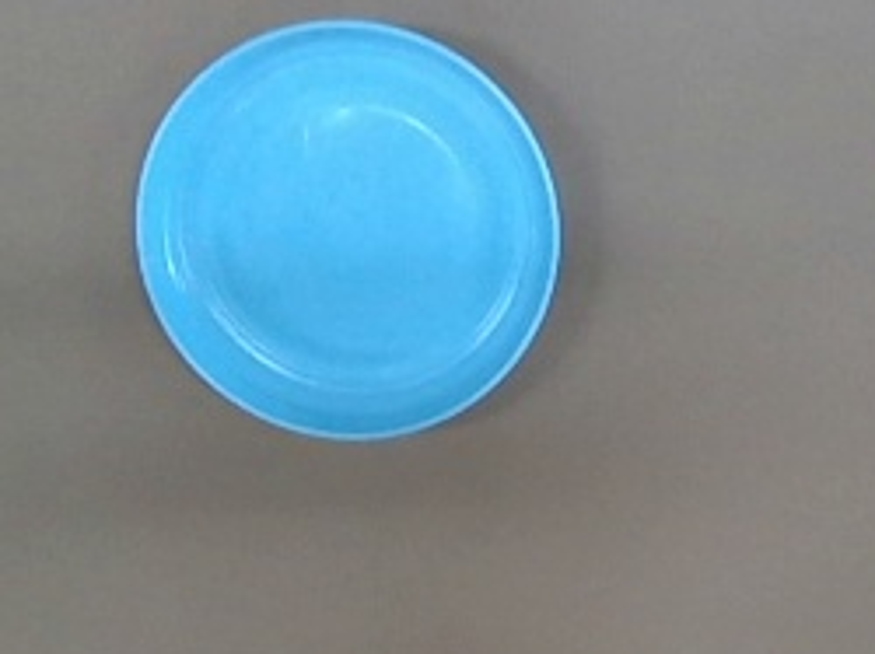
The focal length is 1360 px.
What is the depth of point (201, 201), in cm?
64.6
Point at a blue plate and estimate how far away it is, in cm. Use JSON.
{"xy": [344, 197], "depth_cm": 64.8}
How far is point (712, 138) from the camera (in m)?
0.641
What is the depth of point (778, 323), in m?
0.657
